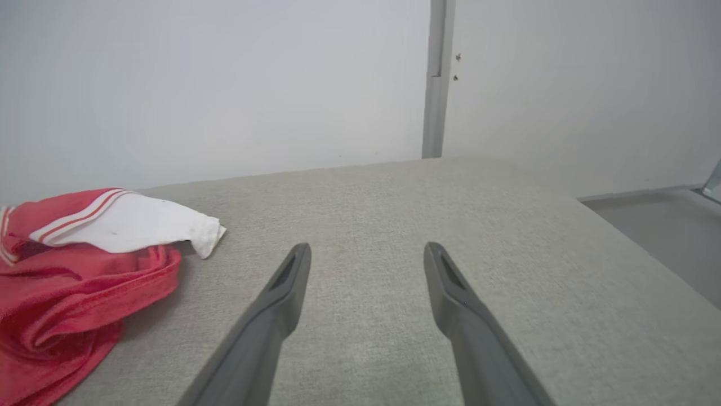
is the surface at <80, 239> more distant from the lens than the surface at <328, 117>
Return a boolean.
False
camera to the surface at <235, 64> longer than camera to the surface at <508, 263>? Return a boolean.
True
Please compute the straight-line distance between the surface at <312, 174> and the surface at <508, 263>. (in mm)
260 millimetres
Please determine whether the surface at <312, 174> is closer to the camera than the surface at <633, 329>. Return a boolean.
False
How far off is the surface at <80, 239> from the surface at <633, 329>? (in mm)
409 millimetres
